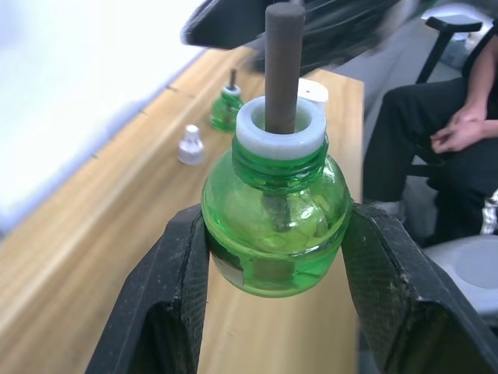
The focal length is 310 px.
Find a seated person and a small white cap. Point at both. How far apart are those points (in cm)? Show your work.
Seated person: pixel (436, 132), depth ≈ 87.9 cm
Small white cap: pixel (190, 145), depth ≈ 32.9 cm
Difference across the image ≈ 61.5 cm
Depth difference = 87.9 − 32.9 = 55.0 cm
Total distance = √(difference across the image² + depth difference²) = √(61.5² + 55.0²) = 82.5 cm
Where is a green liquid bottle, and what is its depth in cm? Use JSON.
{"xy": [274, 227], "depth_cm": 7.5}
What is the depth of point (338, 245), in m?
0.085
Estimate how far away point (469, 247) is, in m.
0.341
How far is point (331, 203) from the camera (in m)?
0.080
